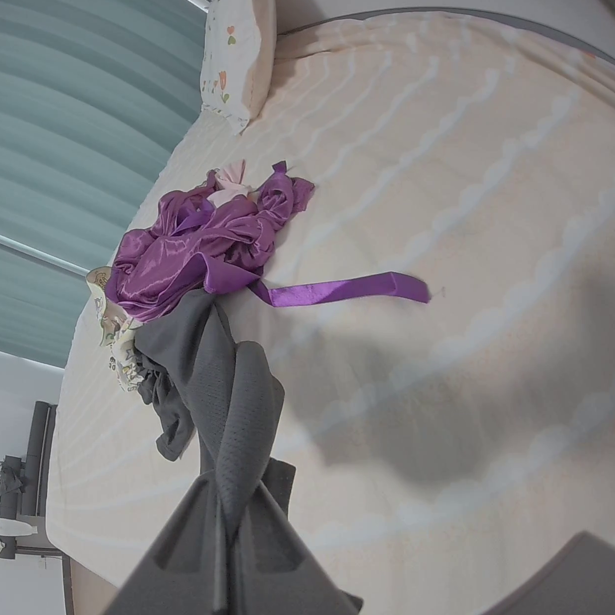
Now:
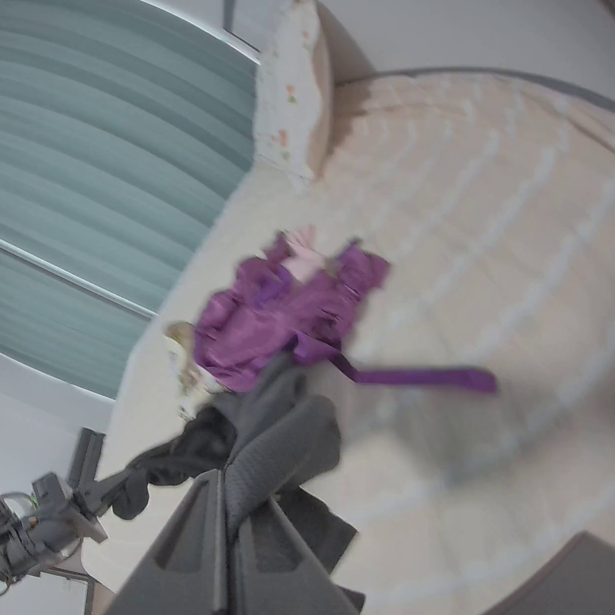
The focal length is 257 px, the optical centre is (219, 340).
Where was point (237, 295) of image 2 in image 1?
[156, 230]
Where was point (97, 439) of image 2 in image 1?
[52, 411]
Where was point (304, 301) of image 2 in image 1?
[218, 226]
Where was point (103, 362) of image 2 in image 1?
[50, 330]
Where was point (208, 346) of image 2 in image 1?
[123, 282]
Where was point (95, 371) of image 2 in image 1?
[43, 341]
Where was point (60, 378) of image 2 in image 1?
[10, 352]
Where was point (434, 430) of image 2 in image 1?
[356, 347]
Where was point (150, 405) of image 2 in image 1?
[92, 366]
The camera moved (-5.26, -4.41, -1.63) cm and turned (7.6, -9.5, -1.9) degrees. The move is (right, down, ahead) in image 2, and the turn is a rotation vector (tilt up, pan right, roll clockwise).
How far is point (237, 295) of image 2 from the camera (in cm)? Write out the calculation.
In image 1: (156, 230)
Lens distortion: too large to triangulate
Estimated depth: about 39.8 cm
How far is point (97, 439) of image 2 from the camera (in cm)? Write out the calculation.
In image 1: (52, 411)
Lens distortion: too large to triangulate
Estimated depth: about 263.5 cm
